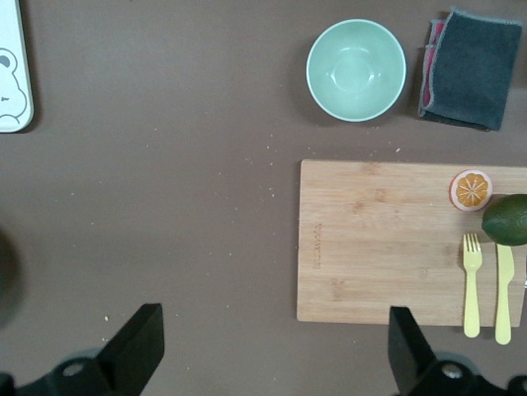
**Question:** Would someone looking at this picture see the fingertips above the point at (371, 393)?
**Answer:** Yes.

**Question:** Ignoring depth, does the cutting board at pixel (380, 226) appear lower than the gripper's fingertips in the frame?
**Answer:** No.

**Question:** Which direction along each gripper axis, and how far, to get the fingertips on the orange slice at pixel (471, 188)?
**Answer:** Right 23.9 cm, up 0.1 cm, forward 35.3 cm.

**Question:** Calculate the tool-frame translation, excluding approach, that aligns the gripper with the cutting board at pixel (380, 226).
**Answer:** Right 11.9 cm, down 5.3 cm.

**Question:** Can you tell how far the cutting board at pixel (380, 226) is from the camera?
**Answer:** 53.4 cm.

